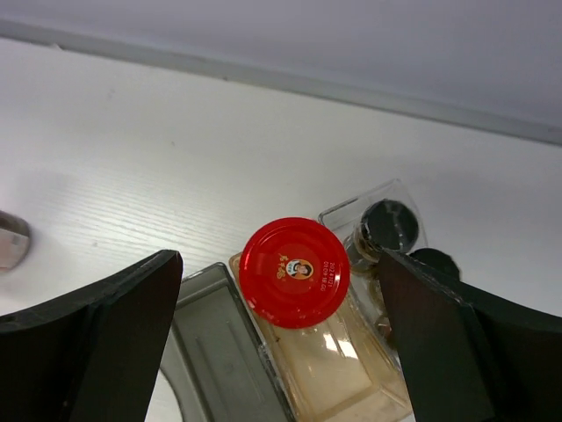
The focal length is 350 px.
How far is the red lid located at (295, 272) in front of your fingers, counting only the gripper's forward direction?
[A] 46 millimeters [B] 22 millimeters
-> [B]
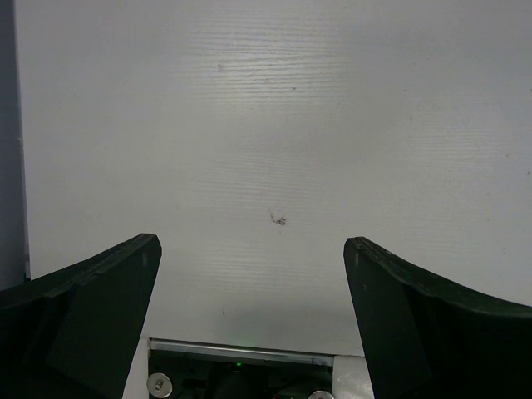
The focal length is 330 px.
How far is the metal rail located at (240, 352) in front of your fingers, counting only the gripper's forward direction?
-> 16 millimeters
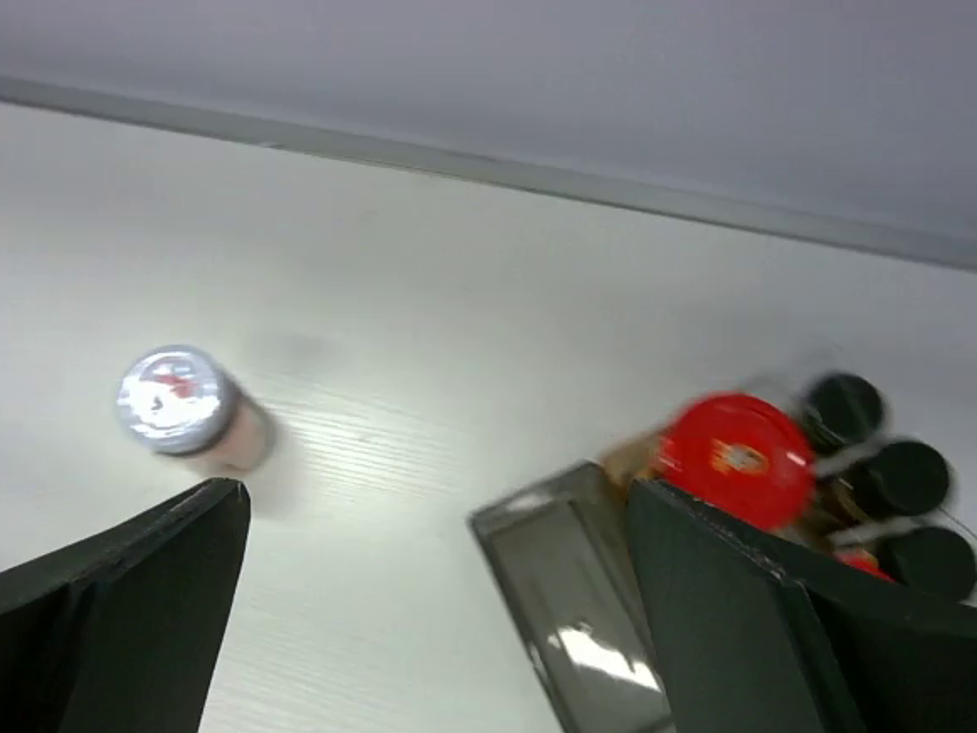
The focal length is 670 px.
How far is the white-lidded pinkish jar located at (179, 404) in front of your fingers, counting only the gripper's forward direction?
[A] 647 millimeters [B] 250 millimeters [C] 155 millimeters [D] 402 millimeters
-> [C]
